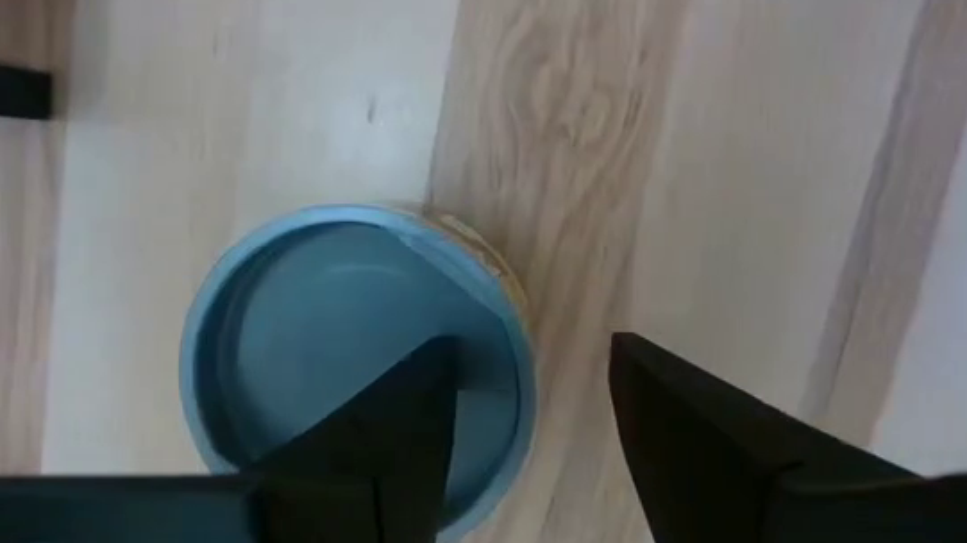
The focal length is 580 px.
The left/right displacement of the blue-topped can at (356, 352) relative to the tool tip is 32 millimetres to the left.
